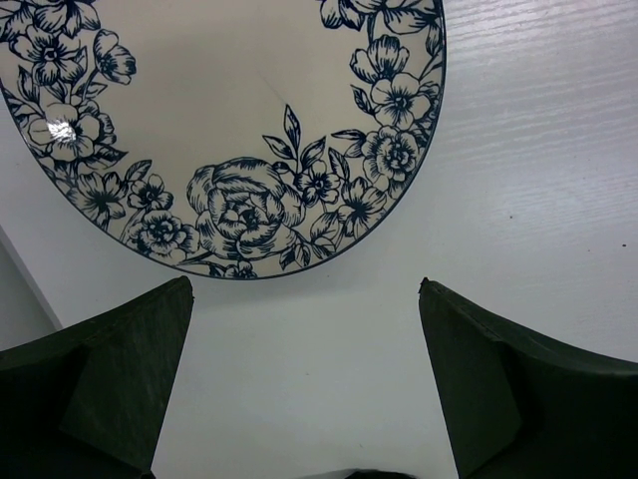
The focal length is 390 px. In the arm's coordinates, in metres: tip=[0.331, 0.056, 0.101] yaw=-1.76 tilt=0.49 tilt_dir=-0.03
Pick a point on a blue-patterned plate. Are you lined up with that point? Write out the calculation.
Blue-patterned plate: pixel (237, 139)
Where the gripper would land: (322, 218)
Offset right in the image ~ -0.047 m
Offset up in the image ~ 0.044 m
Image right, in the arm's axes = (cos(yaw), sin(yaw)) = (cos(-1.76), sin(-1.76)) = (-0.188, -0.982)
Image up, in the arm's axes = (-sin(yaw), cos(yaw)) = (0.982, -0.188)
Move = offset right * image right + offset up * image up = -0.047 * (-0.188, -0.982) + 0.044 * (0.982, -0.188) = (0.052, 0.038) m
New position = tip + move = (0.331, 0.056) + (0.052, 0.038) = (0.383, 0.094) m
Distance to move = sqrt(0.052**2 + 0.038**2) = 0.064 m
Lined up (within 0.02 m)? 0.064 >= 0.02, so no
